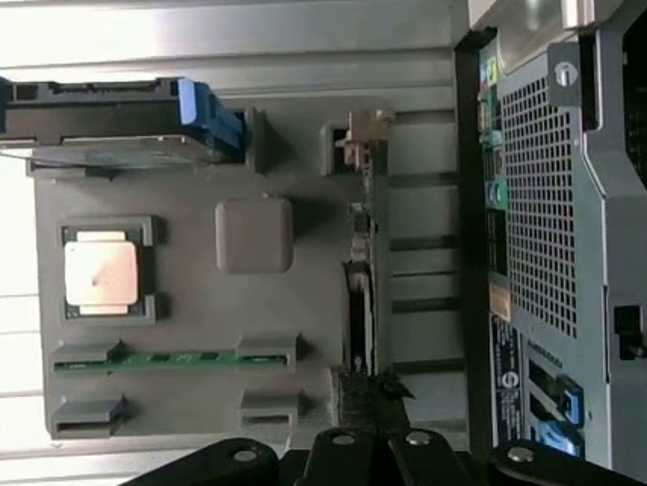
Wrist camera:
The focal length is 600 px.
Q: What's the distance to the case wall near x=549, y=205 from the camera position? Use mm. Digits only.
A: 260
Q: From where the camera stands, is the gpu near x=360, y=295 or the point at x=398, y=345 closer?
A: gpu near x=360, y=295
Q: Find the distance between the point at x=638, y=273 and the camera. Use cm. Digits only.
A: 20.8
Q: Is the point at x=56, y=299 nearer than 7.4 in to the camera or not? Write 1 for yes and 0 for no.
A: 0
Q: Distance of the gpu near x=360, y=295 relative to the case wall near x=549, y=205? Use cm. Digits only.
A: 10.0
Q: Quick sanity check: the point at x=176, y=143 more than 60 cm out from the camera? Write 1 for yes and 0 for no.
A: 0
